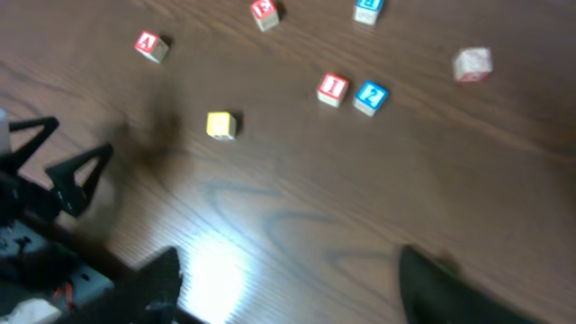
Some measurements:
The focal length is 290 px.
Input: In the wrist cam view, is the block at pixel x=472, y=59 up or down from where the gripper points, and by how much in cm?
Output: 3.6 up
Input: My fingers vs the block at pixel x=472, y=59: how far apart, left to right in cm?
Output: 23.3 to the right
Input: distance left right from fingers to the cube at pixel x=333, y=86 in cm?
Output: 6.1 to the right
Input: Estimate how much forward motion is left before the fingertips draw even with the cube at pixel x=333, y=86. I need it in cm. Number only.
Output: 31.8
